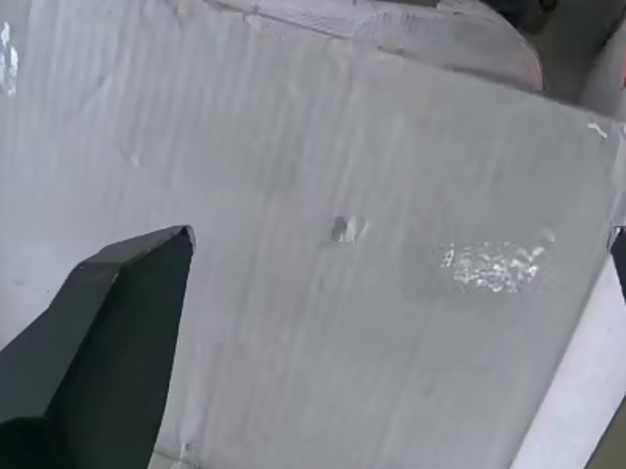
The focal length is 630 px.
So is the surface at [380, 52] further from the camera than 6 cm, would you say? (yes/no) yes
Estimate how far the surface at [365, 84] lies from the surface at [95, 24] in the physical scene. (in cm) It's about 7.1 cm.
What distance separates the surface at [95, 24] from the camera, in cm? Somewhere near 16.1 cm.
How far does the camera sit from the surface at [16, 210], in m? 0.185 m from the camera.
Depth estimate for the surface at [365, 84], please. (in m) It's about 0.148 m away.
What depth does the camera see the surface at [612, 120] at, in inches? Roughly 5.3 in from the viewpoint.
